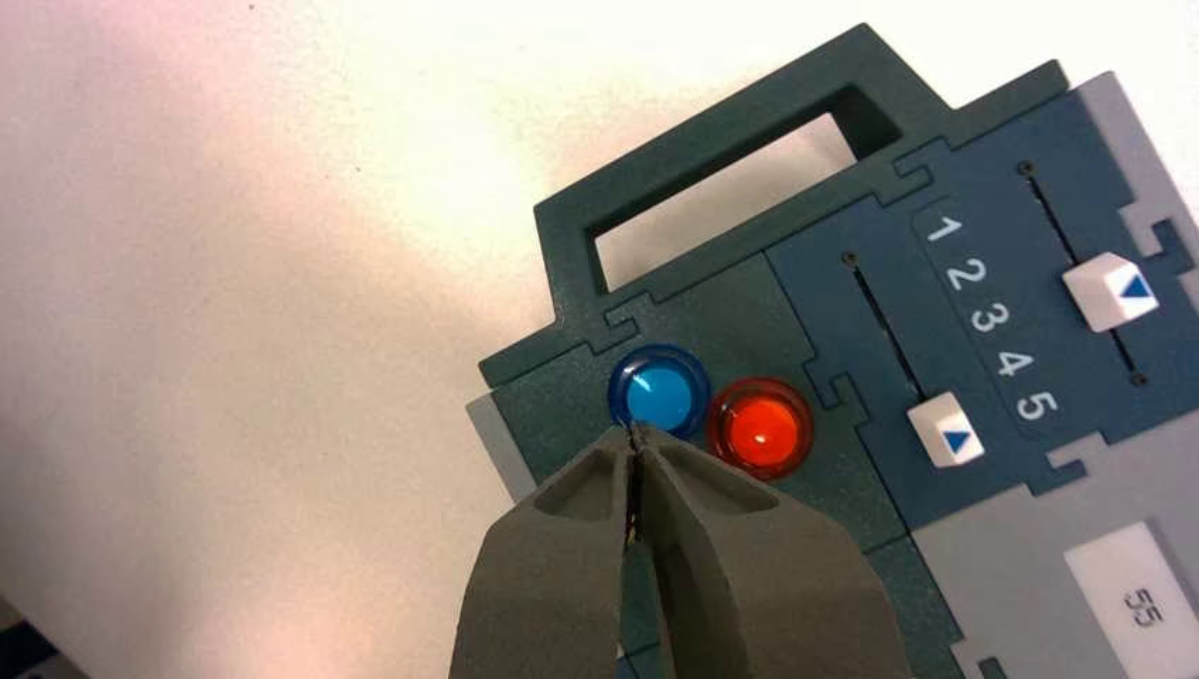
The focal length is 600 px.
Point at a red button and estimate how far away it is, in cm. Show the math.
Pixel: (759, 423)
Edges: (715, 402), (809, 449)
Apparent size = √((809 − 715)² + (449 − 402)²) = 105 px
True size ≈ 3.2 cm
Depth = focal length × true size ÷ apparent size = 600 × 3.2 ÷ 105 = 18.3 cm
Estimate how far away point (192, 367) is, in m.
0.311
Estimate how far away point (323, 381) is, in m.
0.302
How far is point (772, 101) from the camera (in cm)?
18.6
